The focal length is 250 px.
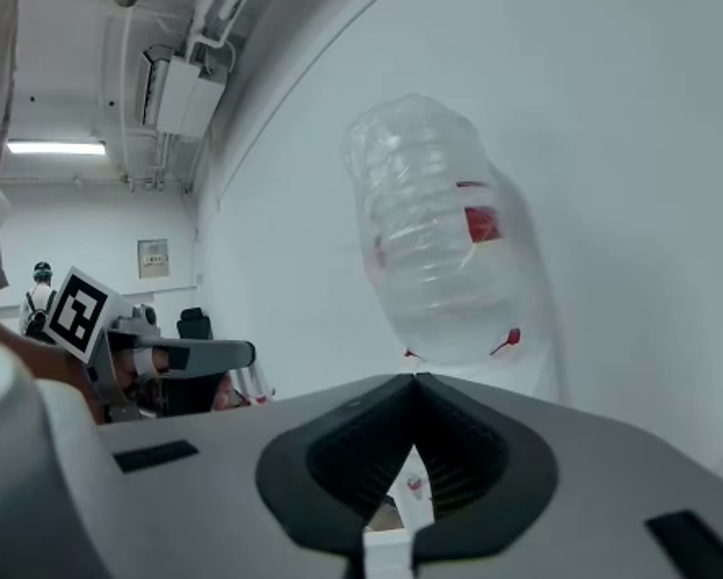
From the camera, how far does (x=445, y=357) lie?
41.4cm

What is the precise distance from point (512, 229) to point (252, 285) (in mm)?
1687

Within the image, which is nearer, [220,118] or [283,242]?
[283,242]

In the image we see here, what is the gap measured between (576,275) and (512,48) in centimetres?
57.5

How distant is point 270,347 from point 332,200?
3.710 ft

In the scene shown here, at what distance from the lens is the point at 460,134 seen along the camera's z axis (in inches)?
13.56

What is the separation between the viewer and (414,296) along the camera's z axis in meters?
0.39

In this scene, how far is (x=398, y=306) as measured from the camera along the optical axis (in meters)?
0.43

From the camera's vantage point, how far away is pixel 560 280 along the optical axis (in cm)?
40.6

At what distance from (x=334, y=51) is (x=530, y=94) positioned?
94.4 centimetres

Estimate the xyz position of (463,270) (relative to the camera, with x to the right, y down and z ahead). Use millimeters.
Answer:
(150, -26, 344)

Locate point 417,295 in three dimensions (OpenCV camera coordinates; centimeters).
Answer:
(8.9, 1.0, 38.7)

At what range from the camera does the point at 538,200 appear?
407 mm

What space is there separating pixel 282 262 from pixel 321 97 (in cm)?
83.6

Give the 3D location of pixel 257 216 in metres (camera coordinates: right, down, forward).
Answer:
(-0.684, -0.449, 1.553)

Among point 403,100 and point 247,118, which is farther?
point 247,118

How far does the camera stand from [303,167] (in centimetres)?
107.1

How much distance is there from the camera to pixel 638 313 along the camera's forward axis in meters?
0.29

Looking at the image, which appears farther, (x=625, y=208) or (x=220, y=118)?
(x=220, y=118)

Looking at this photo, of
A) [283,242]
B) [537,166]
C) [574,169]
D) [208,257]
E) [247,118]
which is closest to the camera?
[574,169]

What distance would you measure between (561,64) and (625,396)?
2.477 feet

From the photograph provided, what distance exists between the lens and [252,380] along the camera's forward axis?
6.638ft

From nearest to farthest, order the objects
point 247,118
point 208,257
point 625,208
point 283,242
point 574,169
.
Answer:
point 625,208 → point 574,169 → point 283,242 → point 247,118 → point 208,257
